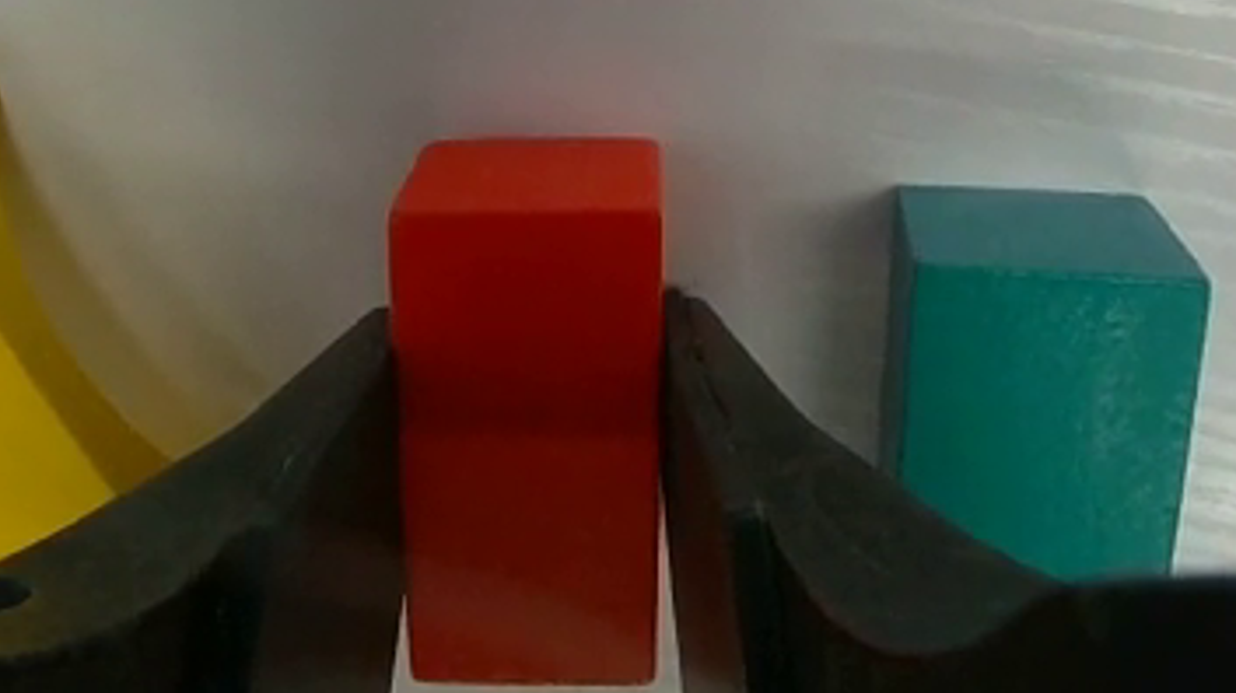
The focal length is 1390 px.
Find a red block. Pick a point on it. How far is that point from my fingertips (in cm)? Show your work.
Where the fingertips would meet: at (539, 336), depth ≈ 14.9 cm
Red block: at (523, 243), depth ≈ 12.9 cm
Forward = object depth - fingertip depth = 12.9 - 14.9 = -2.0 cm
Right of the fingertips ≈ -0.1 cm
Down from the fingertips ≈ -1.1 cm
Total distance = √(forward² + right² + down²) = √((-2.0)² + (-0.1)² + (-1.1)²) = 2.3 cm
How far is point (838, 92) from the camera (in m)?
0.14
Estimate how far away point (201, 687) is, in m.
0.07
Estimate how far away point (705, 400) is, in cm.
11.2
